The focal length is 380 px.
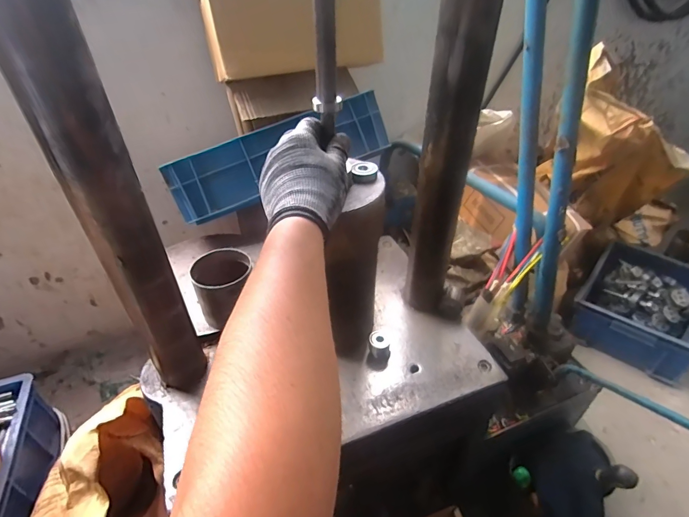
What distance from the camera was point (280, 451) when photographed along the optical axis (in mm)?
173

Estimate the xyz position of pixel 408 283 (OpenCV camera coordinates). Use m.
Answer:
(0.108, 0.043, 0.648)

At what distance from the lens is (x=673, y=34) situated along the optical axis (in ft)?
4.149

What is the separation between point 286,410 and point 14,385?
0.815 metres

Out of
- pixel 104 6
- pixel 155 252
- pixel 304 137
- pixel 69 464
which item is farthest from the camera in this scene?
pixel 104 6

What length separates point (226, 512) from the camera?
0.153 metres

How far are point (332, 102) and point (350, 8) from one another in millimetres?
456

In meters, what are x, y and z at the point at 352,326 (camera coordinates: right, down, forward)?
(0.012, 0.098, 0.555)

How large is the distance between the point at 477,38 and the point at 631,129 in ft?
2.399

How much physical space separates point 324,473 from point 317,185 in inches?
9.70

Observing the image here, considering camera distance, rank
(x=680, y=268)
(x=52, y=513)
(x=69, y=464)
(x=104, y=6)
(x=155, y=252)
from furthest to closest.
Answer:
(x=680, y=268)
(x=104, y=6)
(x=52, y=513)
(x=69, y=464)
(x=155, y=252)

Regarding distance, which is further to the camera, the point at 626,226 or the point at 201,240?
the point at 626,226

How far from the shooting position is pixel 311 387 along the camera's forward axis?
0.212m

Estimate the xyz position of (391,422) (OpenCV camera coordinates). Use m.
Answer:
(0.061, 0.212, 0.496)

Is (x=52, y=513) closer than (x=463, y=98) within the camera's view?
No

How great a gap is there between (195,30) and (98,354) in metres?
0.917

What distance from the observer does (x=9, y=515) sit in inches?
23.22

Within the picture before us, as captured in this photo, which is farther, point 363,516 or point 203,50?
point 203,50

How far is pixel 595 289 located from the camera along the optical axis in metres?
1.183

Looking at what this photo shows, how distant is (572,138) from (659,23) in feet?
3.848

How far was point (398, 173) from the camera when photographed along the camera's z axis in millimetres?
958

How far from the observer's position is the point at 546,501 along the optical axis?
2.133 feet

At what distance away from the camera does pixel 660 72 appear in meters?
1.395
